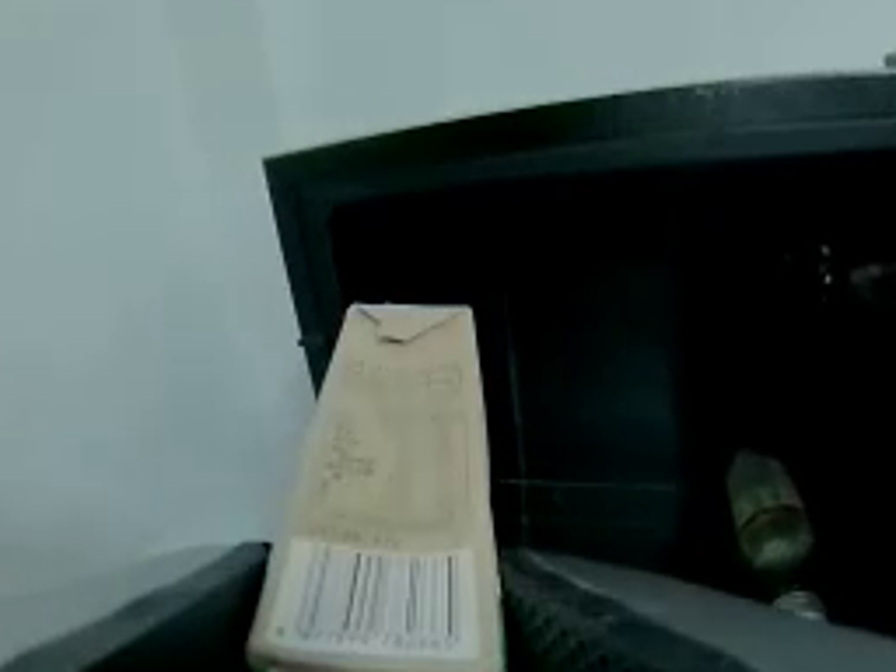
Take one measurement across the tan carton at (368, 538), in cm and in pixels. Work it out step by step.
Real size ≈ 4.0 cm
Edges: (277, 541), (494, 534)
Size in the image = √((494 - 277)² + (541 - 534)²) = 217 px
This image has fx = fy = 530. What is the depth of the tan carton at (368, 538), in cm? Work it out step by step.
Distance = focal length × real size / size in the image = 530 × 4.0 / 217 = 9.8 cm
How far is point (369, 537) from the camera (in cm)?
9.3
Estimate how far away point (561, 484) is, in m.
0.603
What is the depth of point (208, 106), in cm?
64.5
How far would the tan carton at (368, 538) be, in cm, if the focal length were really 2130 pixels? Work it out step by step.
Distance = focal length × real size / size in the image = 2130 × 4.0 / 217 = 39.3 cm
